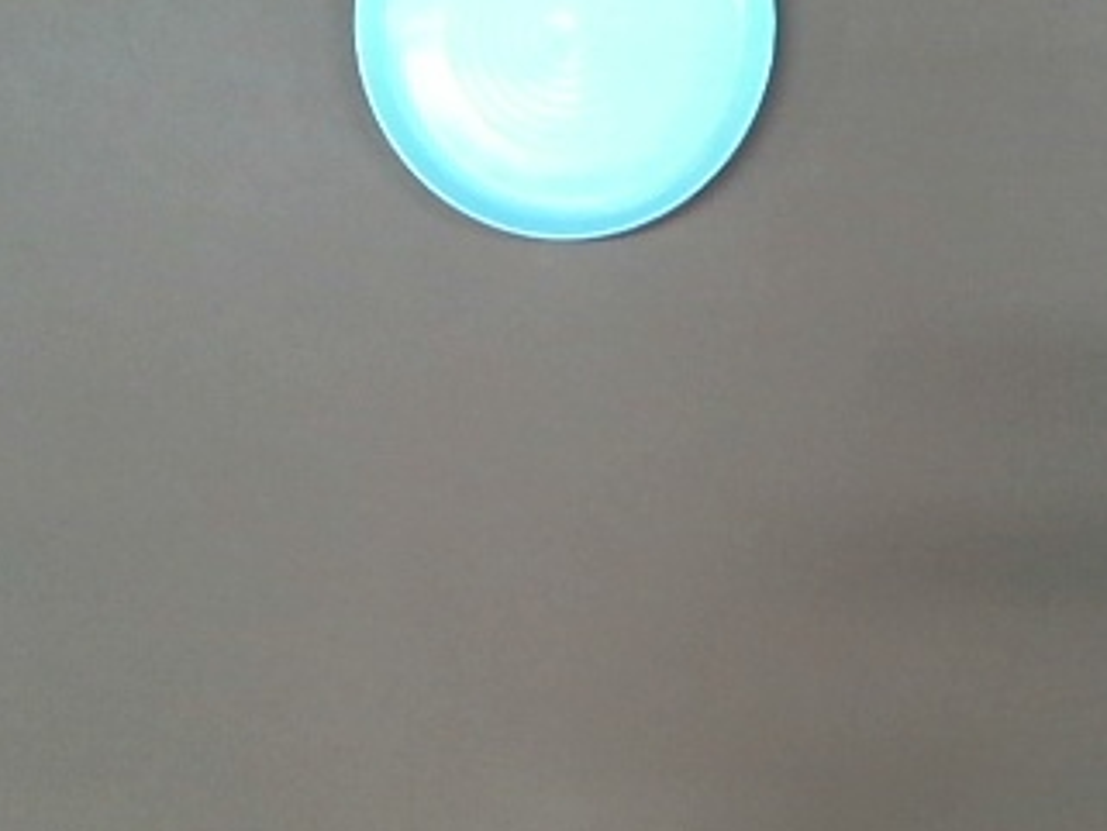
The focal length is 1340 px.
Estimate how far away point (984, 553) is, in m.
0.63
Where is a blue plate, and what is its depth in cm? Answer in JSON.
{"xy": [567, 12], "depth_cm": 59.3}
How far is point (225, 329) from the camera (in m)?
0.63
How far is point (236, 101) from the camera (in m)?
0.61
